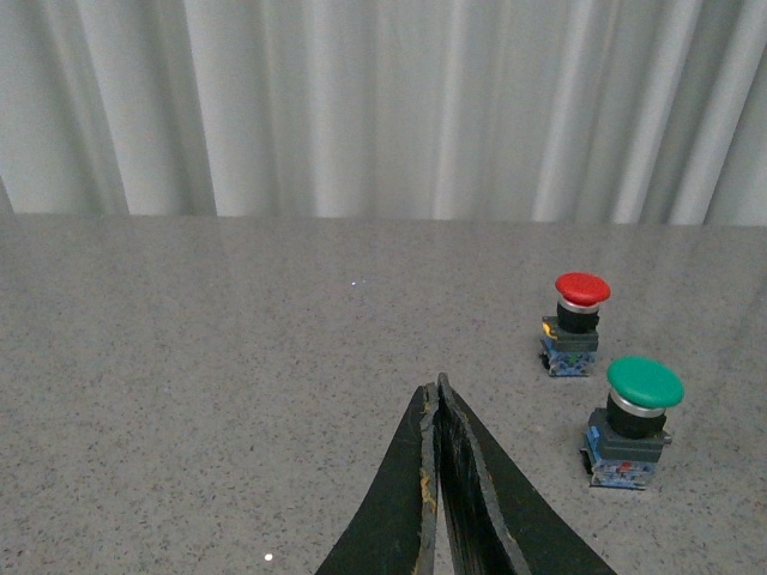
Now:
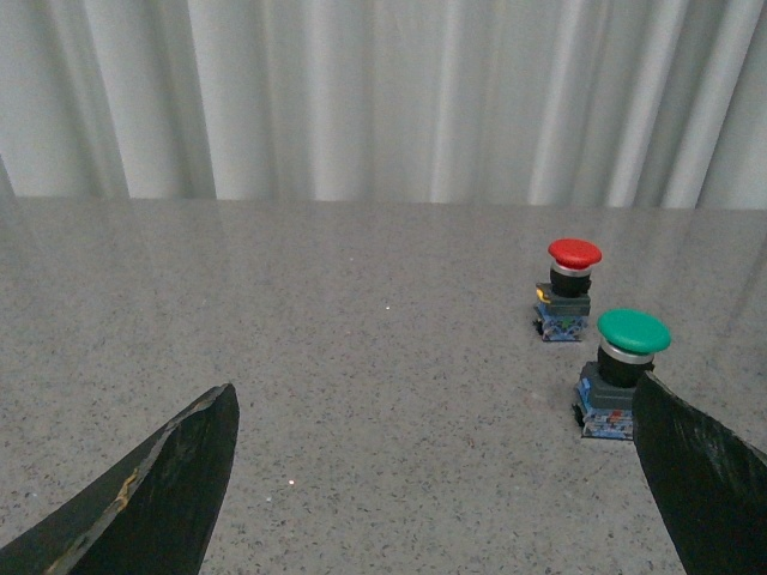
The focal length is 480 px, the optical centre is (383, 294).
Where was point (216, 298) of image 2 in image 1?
[215, 328]
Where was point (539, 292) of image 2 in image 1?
[546, 327]
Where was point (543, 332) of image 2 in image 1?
[549, 367]
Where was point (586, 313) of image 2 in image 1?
[594, 348]
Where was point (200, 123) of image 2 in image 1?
[200, 140]
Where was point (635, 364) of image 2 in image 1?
[647, 418]
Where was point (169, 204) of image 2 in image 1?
[169, 221]
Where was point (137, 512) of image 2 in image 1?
on the gripper
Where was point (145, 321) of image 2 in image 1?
[143, 354]
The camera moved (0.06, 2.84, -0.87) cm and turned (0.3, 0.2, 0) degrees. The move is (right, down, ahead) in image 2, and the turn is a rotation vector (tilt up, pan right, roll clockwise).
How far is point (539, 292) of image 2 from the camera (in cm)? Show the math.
In image 1: (546, 327)
Lens distortion: small
Without the rotation = (546, 327) rotated by (-0.3, -0.2, 0) degrees = (544, 329)
Parallax in y = 329 − 292 = 37 px
Pixels from centre = 329 − 294 = 35 px
Depth = (focal length × move down − pixels from centre × move ahead) / parallax = (480 × 2.84 − 35 × (-0.87)) / 37 = (1363.2 − (-30.45)) / 37 = 1393.65 / 37 = 37.7 cm
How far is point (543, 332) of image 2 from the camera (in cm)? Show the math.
In image 1: (549, 367)
Lens distortion: small
Without the rotation = (549, 367) rotated by (-0.3, -0.2, 0) degrees = (547, 369)
Parallax in y = 369 − 332 = 37 px
Pixels from centre = 369 − 294 = 75 px
Depth = (focal length × move down − pixels from centre × move ahead) / parallax = (480 × 2.84 − 75 × (-0.87)) / 37 = (1363.2 − (-65.25)) / 37 = 1428.45 / 37 = 38.6 cm
